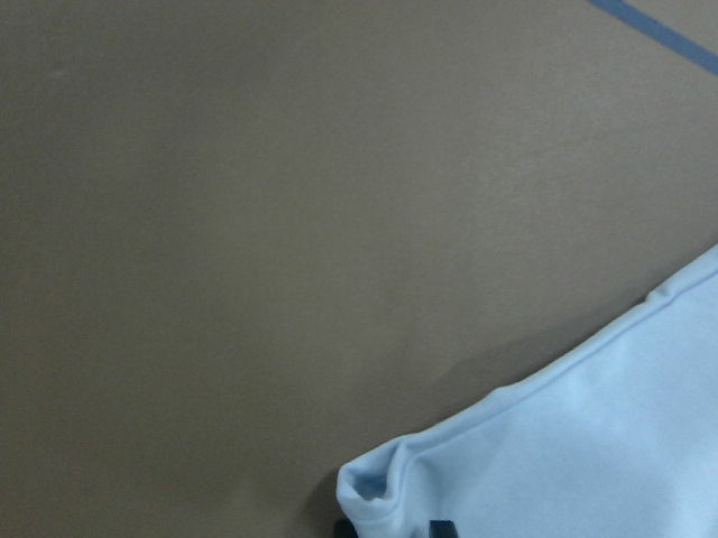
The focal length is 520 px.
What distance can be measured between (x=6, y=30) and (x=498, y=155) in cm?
17.8

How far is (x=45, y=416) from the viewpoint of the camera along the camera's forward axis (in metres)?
0.157

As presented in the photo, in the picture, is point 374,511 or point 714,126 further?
point 714,126

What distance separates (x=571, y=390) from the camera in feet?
0.635

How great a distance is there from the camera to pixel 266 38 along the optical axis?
7.56 inches

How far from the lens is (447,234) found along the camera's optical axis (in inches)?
7.62

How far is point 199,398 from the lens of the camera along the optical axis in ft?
0.547

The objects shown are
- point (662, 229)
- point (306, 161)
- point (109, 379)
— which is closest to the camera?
point (109, 379)

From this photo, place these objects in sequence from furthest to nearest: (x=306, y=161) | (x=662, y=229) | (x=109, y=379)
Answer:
(x=662, y=229) > (x=306, y=161) > (x=109, y=379)

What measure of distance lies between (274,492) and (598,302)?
5.42 inches

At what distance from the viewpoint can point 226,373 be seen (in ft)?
0.557

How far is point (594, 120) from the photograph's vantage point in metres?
0.216

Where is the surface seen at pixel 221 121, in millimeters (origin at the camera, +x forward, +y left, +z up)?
(183, 48, 53)

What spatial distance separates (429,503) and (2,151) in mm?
180

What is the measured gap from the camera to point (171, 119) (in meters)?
0.180

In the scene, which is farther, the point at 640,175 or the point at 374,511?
the point at 640,175

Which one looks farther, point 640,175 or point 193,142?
point 640,175

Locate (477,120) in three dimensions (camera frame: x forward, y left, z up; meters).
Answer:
(0.204, -0.046, 0.059)

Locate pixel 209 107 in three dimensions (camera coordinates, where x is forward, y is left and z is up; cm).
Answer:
(18.3, 5.3, 5.8)

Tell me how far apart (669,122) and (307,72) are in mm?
156

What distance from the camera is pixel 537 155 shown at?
0.680 ft

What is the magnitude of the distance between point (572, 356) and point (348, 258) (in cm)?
9.2

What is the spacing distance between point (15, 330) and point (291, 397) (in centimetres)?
8.7
